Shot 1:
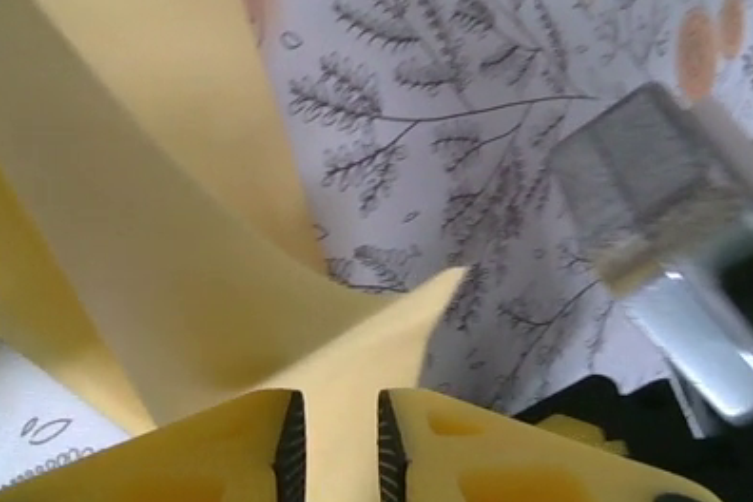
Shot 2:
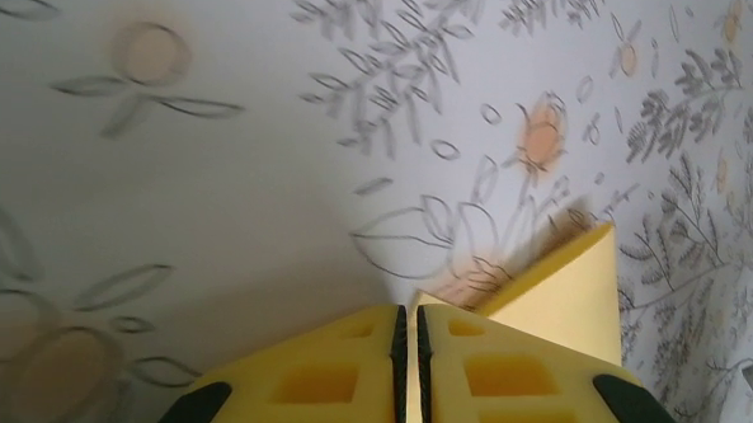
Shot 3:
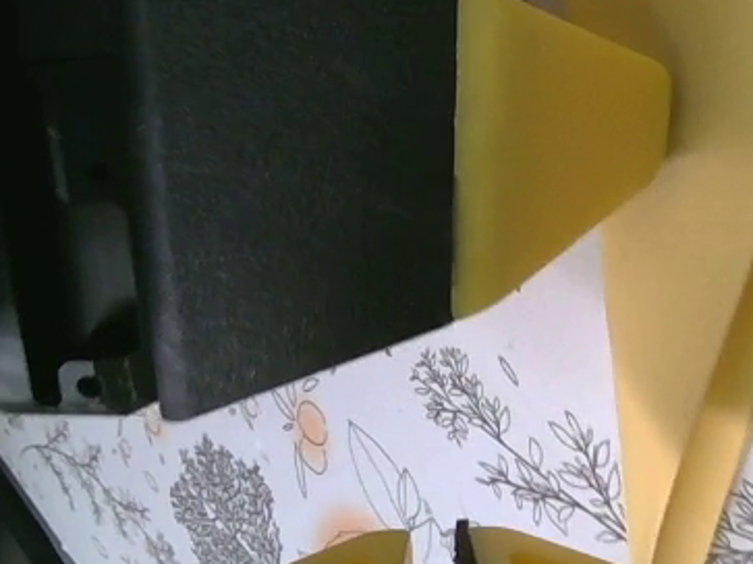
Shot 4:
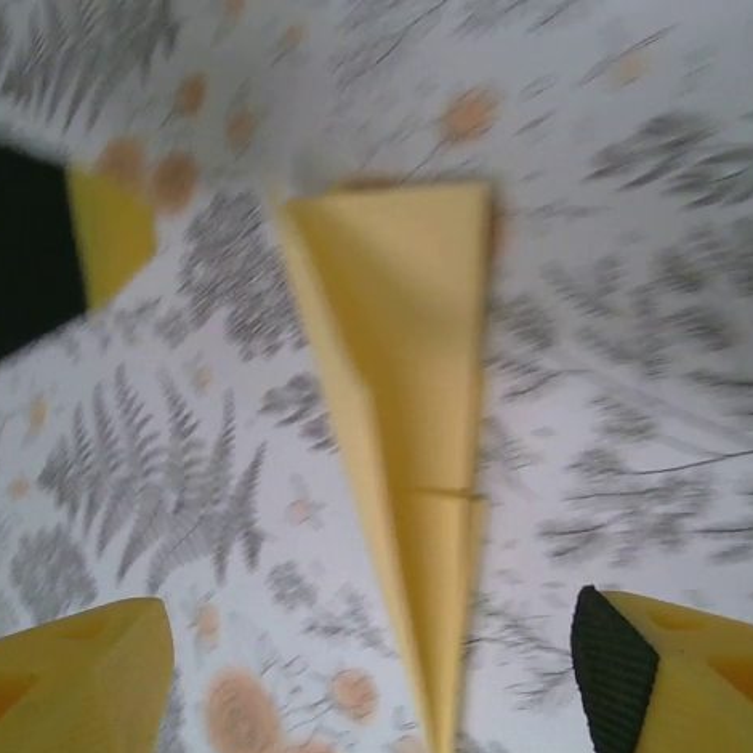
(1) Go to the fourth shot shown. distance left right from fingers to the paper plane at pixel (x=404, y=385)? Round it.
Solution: right by 0.01 m
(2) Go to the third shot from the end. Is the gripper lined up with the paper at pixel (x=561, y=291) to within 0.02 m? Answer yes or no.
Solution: no
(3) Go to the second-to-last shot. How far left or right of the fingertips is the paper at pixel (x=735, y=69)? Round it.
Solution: right by 0.04 m
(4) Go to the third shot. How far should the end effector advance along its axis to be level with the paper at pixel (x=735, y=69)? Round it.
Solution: approx. 0.03 m
